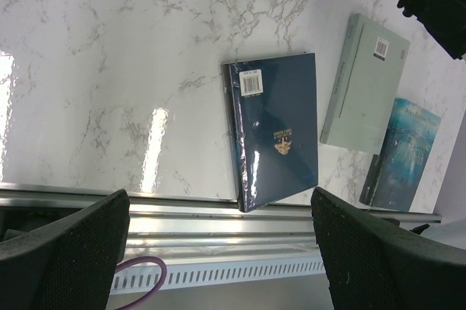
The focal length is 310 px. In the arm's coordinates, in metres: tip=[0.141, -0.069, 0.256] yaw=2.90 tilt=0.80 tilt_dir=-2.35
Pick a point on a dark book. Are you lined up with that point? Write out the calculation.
Dark book: pixel (271, 91)
Where the gripper would land, going straight down: (121, 133)
Gap right in the image ≈ 0.205 m
Gap up in the image ≈ 0.050 m
Image right, in the arm's axes = (cos(yaw), sin(yaw)) = (cos(2.90), sin(2.90)) = (-0.971, 0.239)
Image up, in the arm's axes = (-sin(yaw), cos(yaw)) = (-0.239, -0.971)
Move = gap right × image right + gap up × image up = 0.205 × (-0.971, 0.239) + 0.050 × (-0.239, -0.971) = (-0.211, 0.000) m
Target = tip + move = (0.141, -0.069) + (-0.211, 0.000) = (-0.070, -0.069) m
Distance to move = √((-0.211)² + 0.000²) = 0.211 m
Lined up (within 0.02 m)? 0.211 ≥ 0.02, so no
